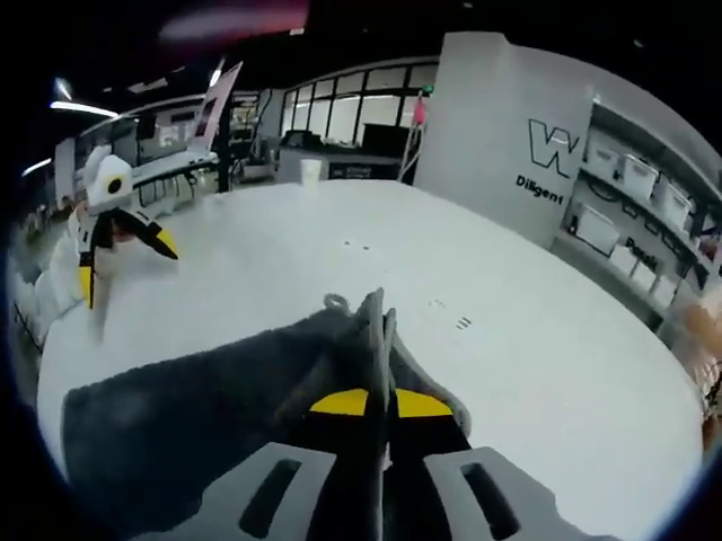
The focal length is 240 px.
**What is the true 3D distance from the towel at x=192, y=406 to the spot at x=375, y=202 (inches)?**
~24.7 inches

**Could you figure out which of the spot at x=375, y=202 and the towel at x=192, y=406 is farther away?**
It would be the spot at x=375, y=202.

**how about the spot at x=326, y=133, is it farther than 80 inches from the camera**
Yes

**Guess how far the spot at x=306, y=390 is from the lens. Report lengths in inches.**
6.3 inches, roughly.

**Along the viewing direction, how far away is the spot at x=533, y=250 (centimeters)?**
It's about 59.5 centimeters away.

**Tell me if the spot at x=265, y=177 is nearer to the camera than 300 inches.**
Yes

